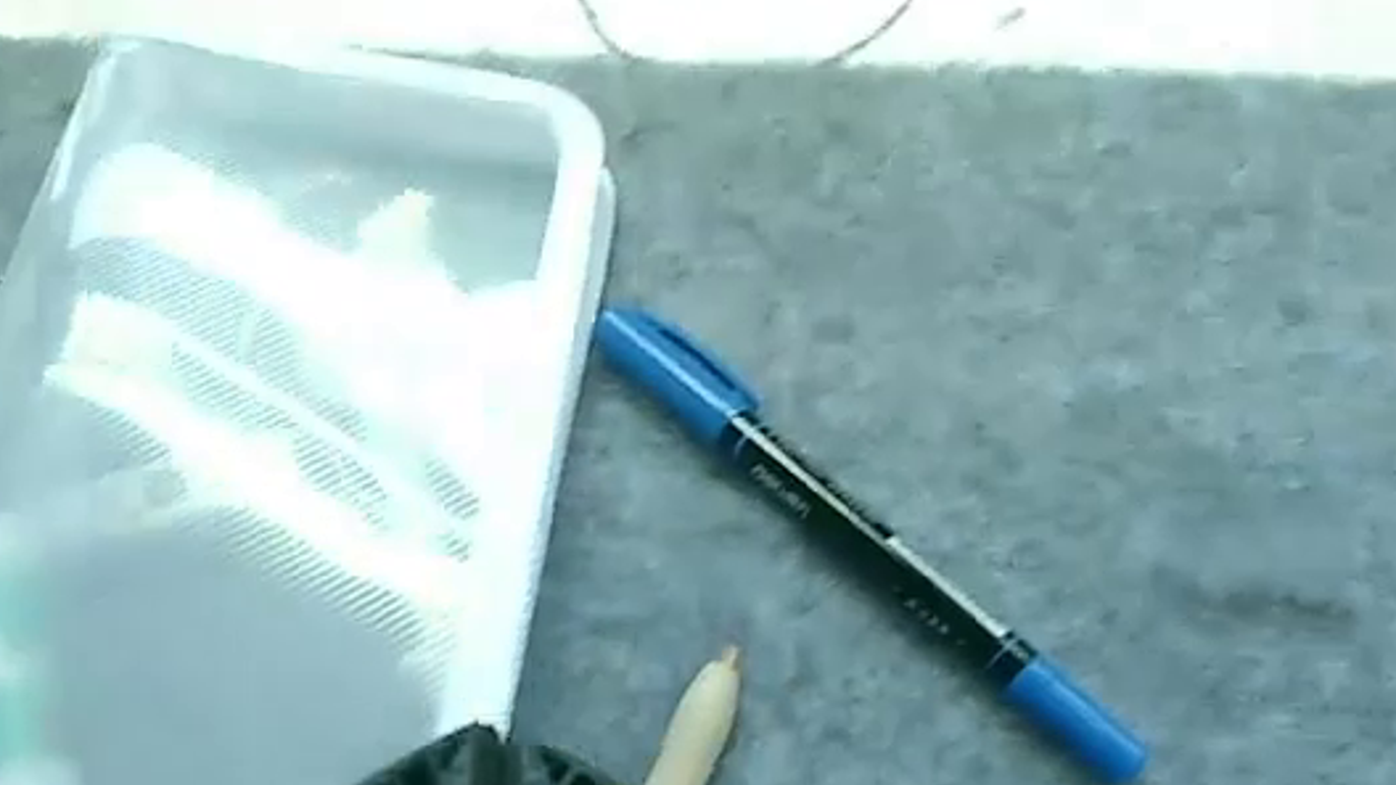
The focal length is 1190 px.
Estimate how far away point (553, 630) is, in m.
0.24
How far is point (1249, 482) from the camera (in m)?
0.23
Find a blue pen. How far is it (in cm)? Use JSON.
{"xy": [871, 551], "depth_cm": 23.3}
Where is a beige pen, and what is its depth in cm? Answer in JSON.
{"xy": [691, 725], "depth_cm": 22.5}
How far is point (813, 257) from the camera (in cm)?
27.0
